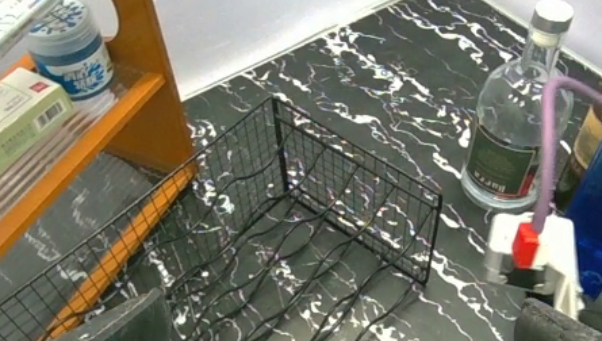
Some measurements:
[request] I need to know which of the surface at (571, 192) and the surface at (575, 125) is farther from the camera.
[reply] the surface at (575, 125)
[request] So how far away from us is the surface at (494, 94) in this picture?
[reply] 22.3 inches
[request] I'm wondering how far the surface at (272, 14) is from the surface at (494, 94).
[reply] 15.2 inches
[request] Distance of the surface at (356, 171) from the lens?
[reply] 27.6 inches
[request] Please tell me the depth of the surface at (364, 75) as seen from the camera.
[reply] 32.4 inches
[request] What's the distance from my viewpoint to the surface at (43, 328)?
[reply] 23.1 inches
[request] Report the depth value at the surface at (272, 14).
[reply] 33.3 inches
